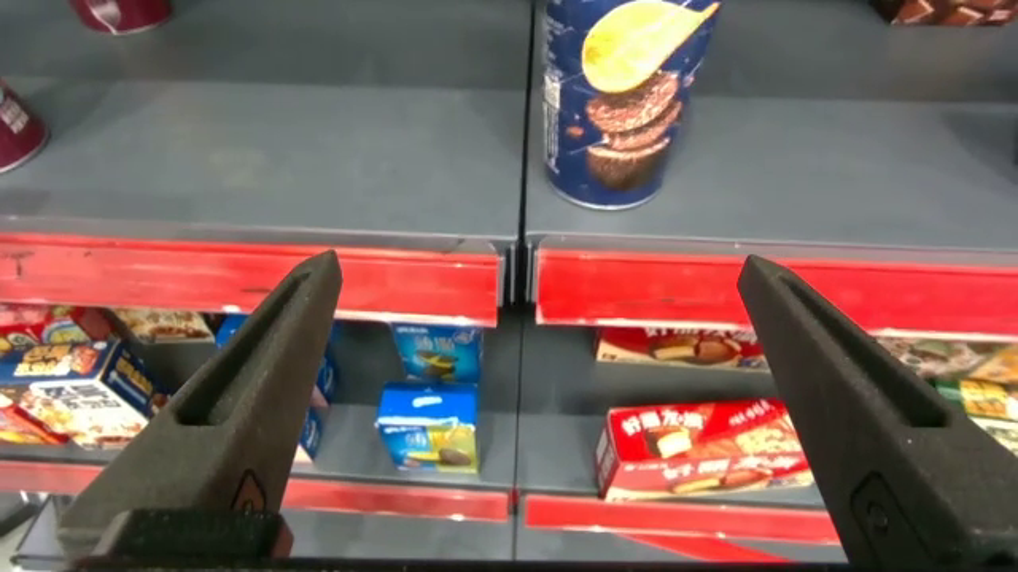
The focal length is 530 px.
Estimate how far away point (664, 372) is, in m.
0.673
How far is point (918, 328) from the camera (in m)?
0.271
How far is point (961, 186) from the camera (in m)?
0.290
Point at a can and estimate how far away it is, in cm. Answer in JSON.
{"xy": [624, 45], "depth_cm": 21.5}
